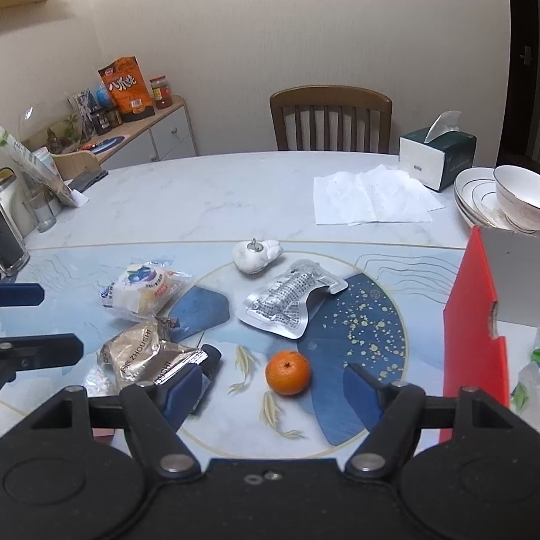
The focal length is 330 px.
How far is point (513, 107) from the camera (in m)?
1.902
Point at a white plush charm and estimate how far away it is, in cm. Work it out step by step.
Pixel: (253, 256)
Endpoints: (234, 261), (281, 249)
Span in pixels = √((281 - 234)² + (261 - 249)²) = 49 px
Real span ≈ 5.6 cm
Distance from the camera = focal length · real span / span in pixels = 330 · 5.6 / 49 = 37.7 cm
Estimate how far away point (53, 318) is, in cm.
36.7
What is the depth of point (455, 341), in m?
0.241
